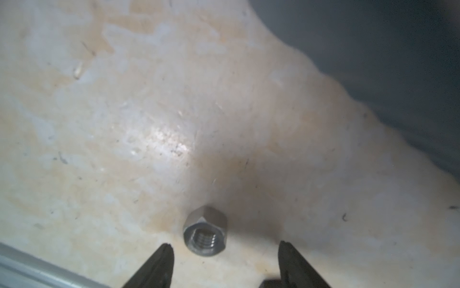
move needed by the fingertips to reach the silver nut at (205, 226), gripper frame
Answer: 1.3 cm to the left, then 1.3 cm up, then 0.1 cm forward
